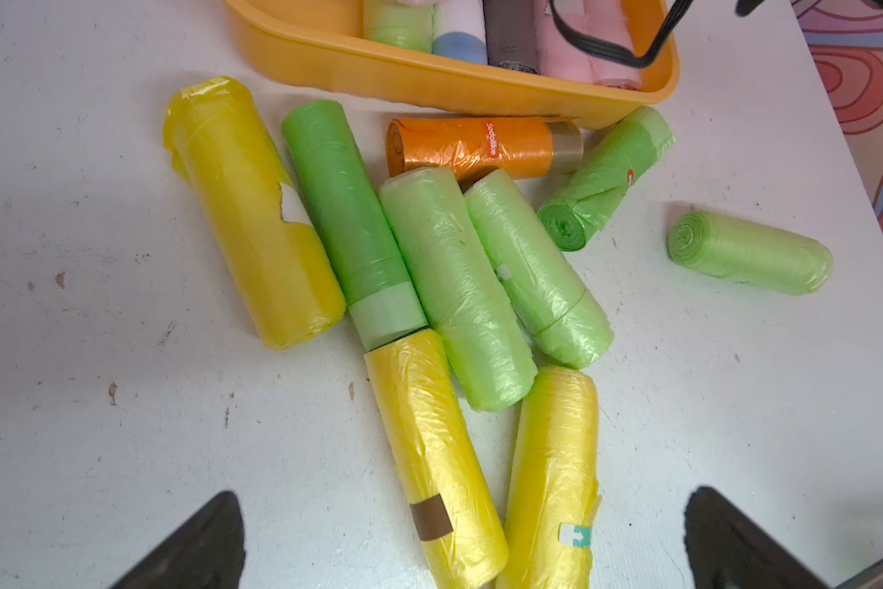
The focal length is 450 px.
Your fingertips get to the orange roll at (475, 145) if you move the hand 1.2 cm to the right, 1.7 cm up and 24.8 cm forward.
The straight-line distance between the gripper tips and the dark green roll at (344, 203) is 20.3 cm.
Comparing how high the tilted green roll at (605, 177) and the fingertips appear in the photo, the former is higher.
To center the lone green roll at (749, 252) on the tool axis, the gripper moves 24.8 cm to the right and 7.5 cm down.
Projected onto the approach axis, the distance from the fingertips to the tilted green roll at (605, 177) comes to 27.3 cm.
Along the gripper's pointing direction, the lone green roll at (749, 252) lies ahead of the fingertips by 28.3 cm.
